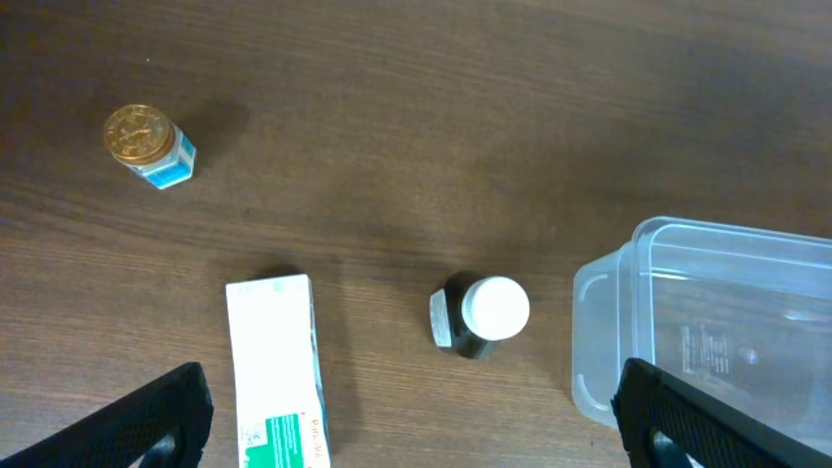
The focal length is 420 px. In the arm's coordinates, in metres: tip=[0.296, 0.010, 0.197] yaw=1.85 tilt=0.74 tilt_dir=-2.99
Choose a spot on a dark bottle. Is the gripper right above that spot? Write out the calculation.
Dark bottle: pixel (477, 304)
Spot straight below the gripper: (379, 364)
Offset right in the image ≈ 0.042 m
Offset up in the image ≈ 0.030 m
Image right, in the arm's axes = (cos(yaw), sin(yaw)) = (cos(1.85), sin(1.85)) = (-0.276, 0.961)
Image up, in the arm's axes = (-sin(yaw), cos(yaw)) = (-0.961, -0.276)
Move = offset right × image right + offset up × image up = 0.042 × (-0.276, 0.961) + 0.030 × (-0.961, -0.276) = (-0.040, 0.032) m
New position = tip + move = (0.296, 0.010) + (-0.040, 0.032) = (0.256, 0.042) m
Length of the move = √((-0.040)² + 0.032²) = 0.051 m
Lined up (within 0.02 m)? 0.051 ≥ 0.02, so no
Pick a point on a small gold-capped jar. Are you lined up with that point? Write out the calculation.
Small gold-capped jar: pixel (148, 143)
Spot straight below the gripper: (379, 364)
Offset right in the image ≈ -0.151 m
Offset up in the image ≈ 0.131 m
Image right, in the arm's axes = (cos(yaw), sin(yaw)) = (cos(1.85), sin(1.85)) = (-0.276, 0.961)
Image up, in the arm's axes = (-sin(yaw), cos(yaw)) = (-0.961, -0.276)
Move = offset right × image right + offset up × image up = -0.151 × (-0.276, 0.961) + 0.131 × (-0.961, -0.276) = (-0.084, -0.181) m
New position = tip + move = (0.296, 0.010) + (-0.084, -0.181) = (0.212, -0.171) m
Length of the move = √((-0.084)² + (-0.181)²) = 0.200 m
Lined up (within 0.02 m)? 0.200 ≥ 0.02, so no
